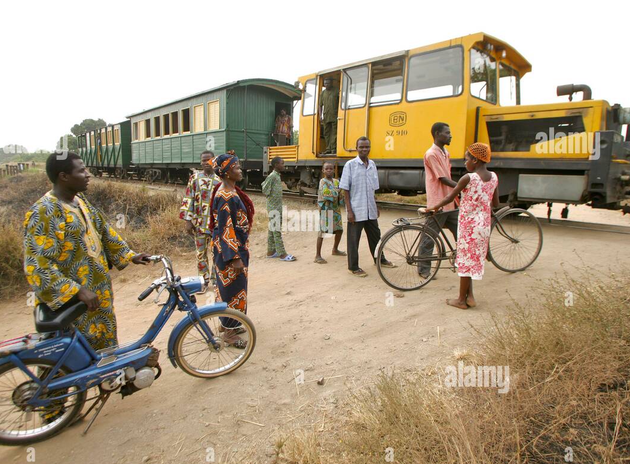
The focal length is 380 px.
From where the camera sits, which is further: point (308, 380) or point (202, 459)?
point (308, 380)

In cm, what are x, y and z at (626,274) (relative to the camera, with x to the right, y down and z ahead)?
(306, 42, 384)

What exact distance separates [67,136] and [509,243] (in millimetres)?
53123

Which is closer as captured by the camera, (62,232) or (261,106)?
(62,232)

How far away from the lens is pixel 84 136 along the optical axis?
2596cm

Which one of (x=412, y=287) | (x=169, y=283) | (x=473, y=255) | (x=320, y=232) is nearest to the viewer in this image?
(x=169, y=283)

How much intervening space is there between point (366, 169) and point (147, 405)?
363 centimetres

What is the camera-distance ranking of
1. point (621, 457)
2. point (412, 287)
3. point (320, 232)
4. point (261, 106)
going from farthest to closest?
point (261, 106) → point (320, 232) → point (412, 287) → point (621, 457)

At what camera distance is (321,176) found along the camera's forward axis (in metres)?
9.89

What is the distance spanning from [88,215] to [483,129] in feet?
22.4

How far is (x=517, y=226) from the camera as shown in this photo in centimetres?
481

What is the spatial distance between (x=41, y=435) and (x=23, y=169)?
104 feet

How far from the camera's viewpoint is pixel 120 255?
2660 mm

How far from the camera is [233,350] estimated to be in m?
3.15

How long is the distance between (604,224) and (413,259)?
18.0 feet

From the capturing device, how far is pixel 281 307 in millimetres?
4377

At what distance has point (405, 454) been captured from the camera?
180 cm

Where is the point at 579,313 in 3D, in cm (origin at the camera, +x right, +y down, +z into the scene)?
(181, 56, 265)

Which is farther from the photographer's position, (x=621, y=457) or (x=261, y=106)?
(x=261, y=106)

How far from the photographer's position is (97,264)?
2414 millimetres

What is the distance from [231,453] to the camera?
208cm

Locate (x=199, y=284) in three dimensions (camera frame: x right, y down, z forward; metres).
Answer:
(-0.86, 0.39, 2.78)

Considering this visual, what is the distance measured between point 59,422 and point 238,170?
2144 mm
